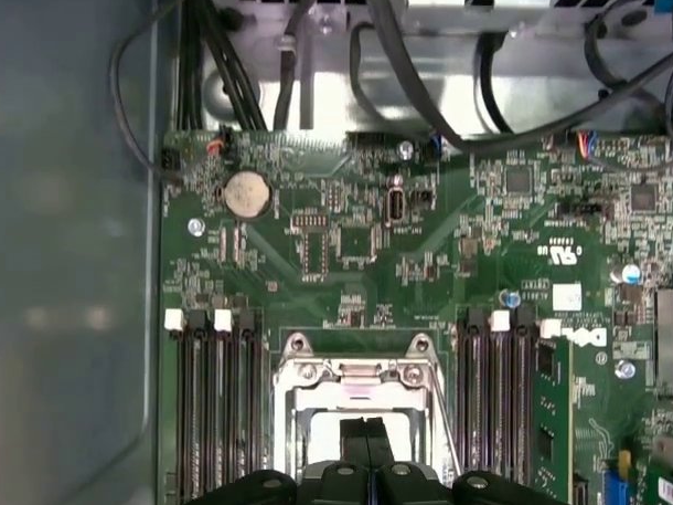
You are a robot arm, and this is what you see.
Input: How much distance separates the camera from the green circuit board at [352, 242]?
Output: Roughly 19.8 cm.
Input: Compute the norm of the vector from pixel [449, 185] to the green circuit board at [352, 242].
Output: Roughly 5.1 cm.
Input: Given 20 cm, is pixel [100, 425] nearer the camera than that?
Output: Yes.
Input: Checking: how far is pixel [212, 326] from my camera right now?
Output: Roughly 18.8 cm.
Input: Looking at this photo, what's the depth of pixel [489, 432]?
Output: Roughly 19.2 cm.
